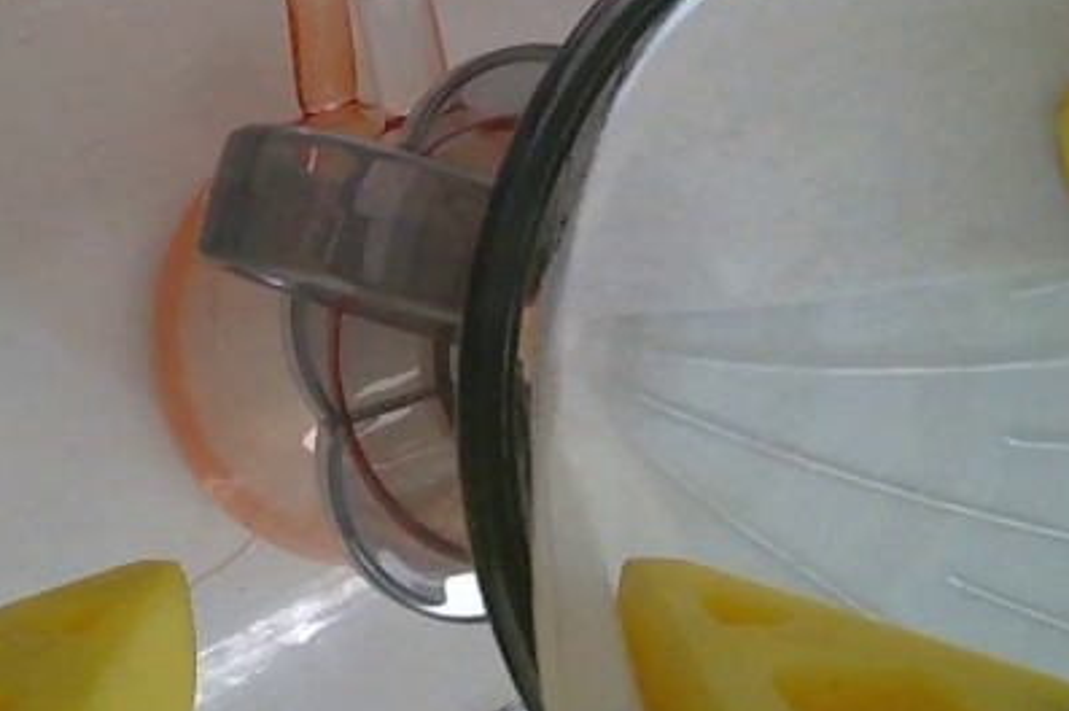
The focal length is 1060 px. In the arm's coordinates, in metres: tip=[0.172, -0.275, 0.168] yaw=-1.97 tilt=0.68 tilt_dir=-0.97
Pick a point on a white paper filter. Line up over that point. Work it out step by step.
White paper filter: pixel (854, 367)
Where the gripper would land: (124, 453)
Offset right in the image: about 0.070 m
Offset up in the image: about 0.020 m
Image right, in the arm's axes = (cos(yaw), sin(yaw)) = (cos(-1.97), sin(-1.97)) = (-0.389, -0.921)
Image up, in the arm's axes = (-sin(yaw), cos(yaw)) = (0.921, -0.389)
Move = offset right * image right + offset up * image up = 0.070 * (-0.389, -0.921) + 0.020 * (0.921, -0.389) = (-0.009, -0.072) m
Target = tip + move = (0.172, -0.275) + (-0.009, -0.072) = (0.163, -0.347) m
Distance to move = sqrt((-0.009)^2 + (-0.072)^2) = 0.073 m
Lined up before moving (within 0.02 m)? 0.073 >= 0.02, so no
